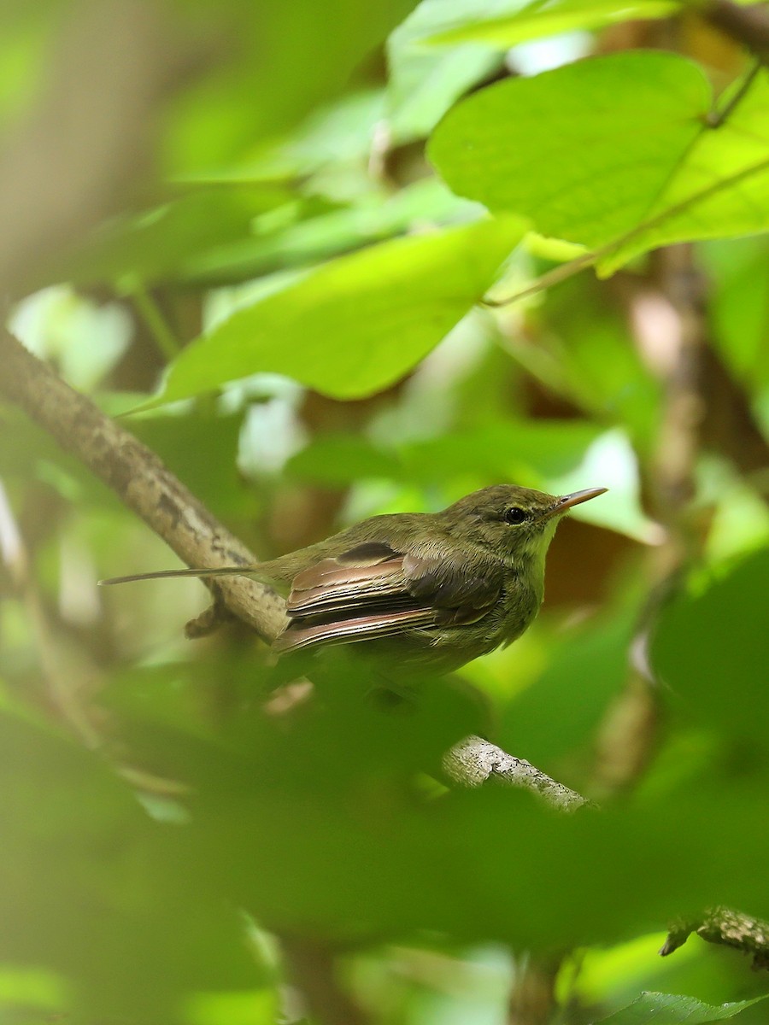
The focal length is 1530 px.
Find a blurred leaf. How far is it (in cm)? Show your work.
Location: (354, 316)
Opposite edges: (160, 395), (519, 236)
Size in the image = sqrt((519 - 160)^2 + (395 - 236)^2) = 393 px
Real size: about 7.6 cm
Depth = focal length * real size / size in the image = 1530 * 7.6 / 393 = 29.6 cm
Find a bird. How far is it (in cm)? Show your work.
Location: (415, 578)
Opposite edges: (99, 582), (604, 492)
Size in the image = sqrt((604 - 99)^2 + (582 - 492)^2) = 513 px
Real size: about 13.6 cm
Depth = focal length * real size / size in the image = 1530 * 13.6 / 513 = 40.6 cm
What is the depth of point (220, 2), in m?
0.182
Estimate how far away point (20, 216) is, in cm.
17.7
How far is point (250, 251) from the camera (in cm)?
36.8
